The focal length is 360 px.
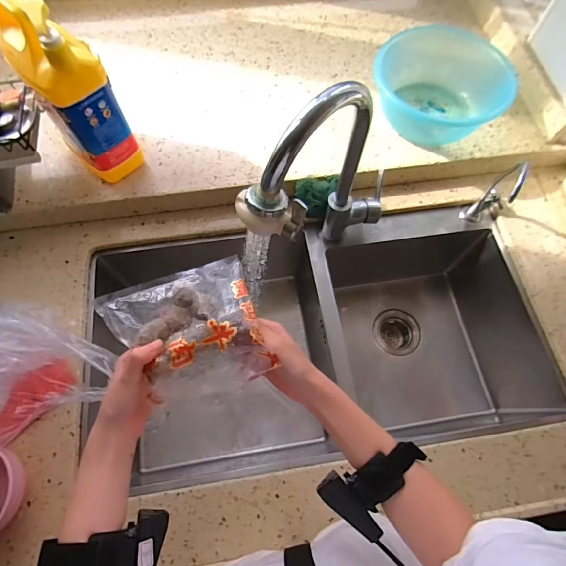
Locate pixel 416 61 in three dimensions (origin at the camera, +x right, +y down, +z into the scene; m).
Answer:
(0.292, -0.483, 0.787)

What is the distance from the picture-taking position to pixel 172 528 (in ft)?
1.65

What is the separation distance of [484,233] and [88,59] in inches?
29.84

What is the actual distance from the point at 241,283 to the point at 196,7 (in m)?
0.83

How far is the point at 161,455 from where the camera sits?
735 millimetres

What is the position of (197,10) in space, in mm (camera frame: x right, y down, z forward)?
(-207, -659, 870)

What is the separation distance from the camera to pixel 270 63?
78.5cm

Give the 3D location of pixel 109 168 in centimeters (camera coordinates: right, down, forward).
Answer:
(-30.1, -19.9, 62.6)

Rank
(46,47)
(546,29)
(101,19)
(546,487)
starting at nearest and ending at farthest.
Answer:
(46,47) → (546,487) → (546,29) → (101,19)

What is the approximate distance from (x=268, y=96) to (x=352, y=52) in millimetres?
239

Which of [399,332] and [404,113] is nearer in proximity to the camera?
[404,113]

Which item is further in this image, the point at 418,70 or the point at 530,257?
the point at 418,70

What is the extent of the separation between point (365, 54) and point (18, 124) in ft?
2.31

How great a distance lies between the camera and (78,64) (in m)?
0.48

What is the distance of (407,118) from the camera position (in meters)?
0.71

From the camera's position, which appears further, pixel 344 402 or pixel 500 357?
pixel 500 357

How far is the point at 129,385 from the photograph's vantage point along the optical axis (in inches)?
14.25

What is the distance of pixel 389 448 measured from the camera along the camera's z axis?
35.8 cm

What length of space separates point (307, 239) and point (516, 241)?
0.41 metres

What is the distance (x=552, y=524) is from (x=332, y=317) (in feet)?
2.04

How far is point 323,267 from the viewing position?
2.239ft

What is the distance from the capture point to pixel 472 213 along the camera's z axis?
723 millimetres

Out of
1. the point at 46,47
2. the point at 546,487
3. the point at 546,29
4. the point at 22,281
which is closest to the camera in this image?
the point at 46,47
